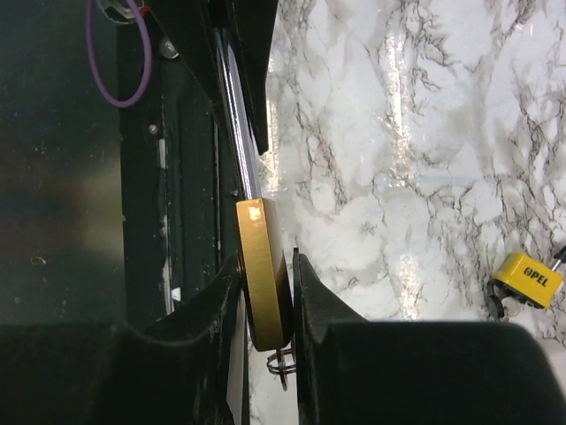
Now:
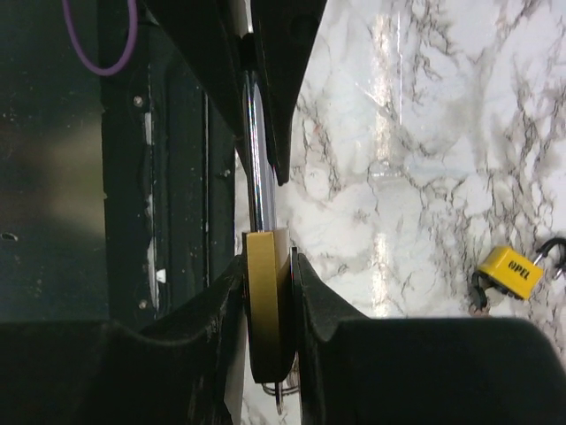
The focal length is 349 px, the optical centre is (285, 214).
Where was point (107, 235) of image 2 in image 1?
[125, 255]
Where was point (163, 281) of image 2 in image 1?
[178, 299]
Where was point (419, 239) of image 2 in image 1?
[429, 249]
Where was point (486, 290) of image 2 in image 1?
[503, 300]
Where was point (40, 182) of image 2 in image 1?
[66, 209]
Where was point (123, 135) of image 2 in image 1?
[140, 161]
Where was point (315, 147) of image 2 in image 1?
[319, 162]
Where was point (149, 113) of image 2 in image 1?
[162, 139]
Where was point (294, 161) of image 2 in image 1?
[299, 177]
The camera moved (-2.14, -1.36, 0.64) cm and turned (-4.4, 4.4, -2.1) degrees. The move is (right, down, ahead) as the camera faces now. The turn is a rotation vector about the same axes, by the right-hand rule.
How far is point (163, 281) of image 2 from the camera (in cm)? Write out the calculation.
In image 1: (178, 299)
Lens distortion: small
With the camera's turn undone = (178, 299) rotated by (4.4, -4.4, 2.1) degrees = (147, 268)
Shift in x = 147 - 163 = -16 px
Pixels from centre = 147 - 285 = -138 px
Depth = (focal length · move right - pixels from centre · move ahead) / shift = (349 · (-2.14) - (-138) · 0.64) / (-16) = (-746.86 - (-88.32)) / (-16) = -658.54 / (-16) = 41.2 cm
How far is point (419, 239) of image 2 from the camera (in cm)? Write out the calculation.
In image 1: (429, 249)
Lens distortion: small
With the camera's turn undone = (429, 249) rotated by (4.4, -4.4, 2.1) degrees = (397, 226)
Shift in x = 397 - 419 = -22 px
Pixels from centre = 397 - 285 = 112 px
Depth = (focal length · move right - pixels from centre · move ahead) / shift = (349 · (-2.14) - 112 · 0.64) / (-22) = (-746.86 - 71.68) / (-22) = -818.54 / (-22) = 37.2 cm
